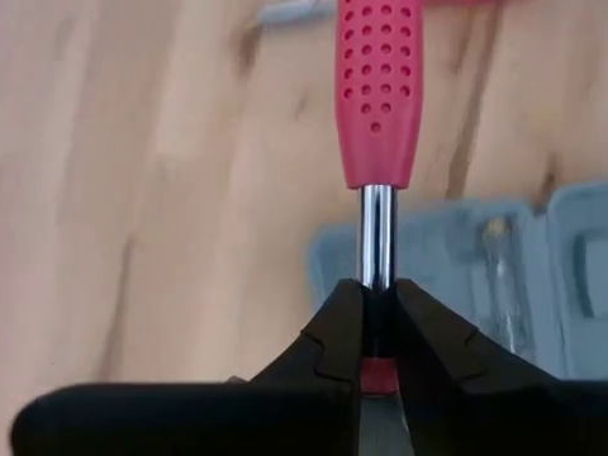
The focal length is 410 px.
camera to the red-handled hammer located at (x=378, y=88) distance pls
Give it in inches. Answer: 3.9 inches
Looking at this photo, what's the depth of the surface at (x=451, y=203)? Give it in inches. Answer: 9.2 inches
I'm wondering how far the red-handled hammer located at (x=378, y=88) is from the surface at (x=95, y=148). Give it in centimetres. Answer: 19.1 centimetres
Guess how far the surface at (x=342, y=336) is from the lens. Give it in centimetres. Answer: 7.3 centimetres
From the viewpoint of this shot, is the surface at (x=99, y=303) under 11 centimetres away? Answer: no
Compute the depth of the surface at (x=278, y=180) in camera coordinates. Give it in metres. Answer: 0.236 metres
